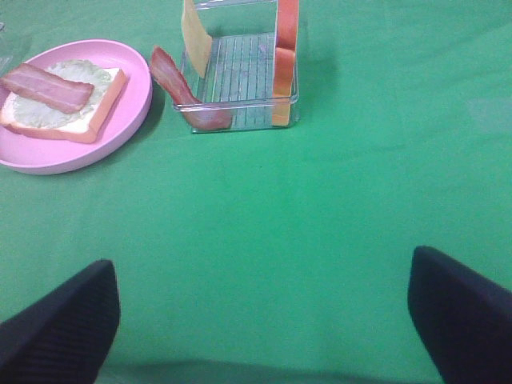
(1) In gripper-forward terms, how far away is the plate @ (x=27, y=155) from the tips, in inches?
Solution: 12.9 in
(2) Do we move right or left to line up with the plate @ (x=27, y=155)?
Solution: Left
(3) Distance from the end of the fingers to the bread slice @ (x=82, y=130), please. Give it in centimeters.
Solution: 37.6 cm
